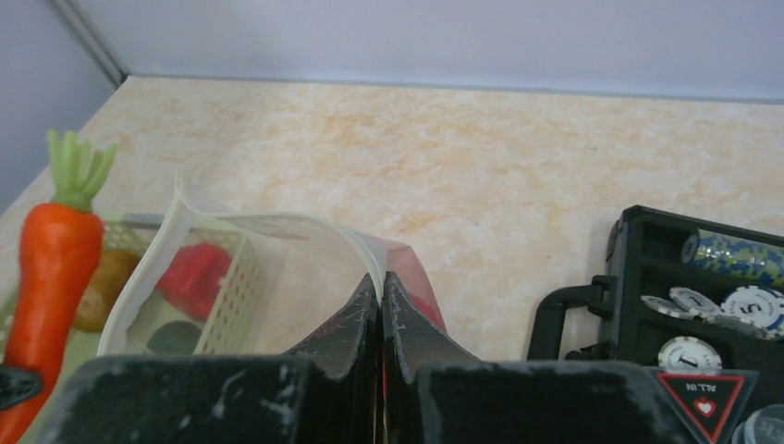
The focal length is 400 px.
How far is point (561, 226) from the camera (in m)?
0.448
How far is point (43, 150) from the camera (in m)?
0.636
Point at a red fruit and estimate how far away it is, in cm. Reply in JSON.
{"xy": [189, 284], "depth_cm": 36.8}
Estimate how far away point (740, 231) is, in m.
0.363
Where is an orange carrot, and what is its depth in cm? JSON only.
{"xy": [61, 240], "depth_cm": 24.1}
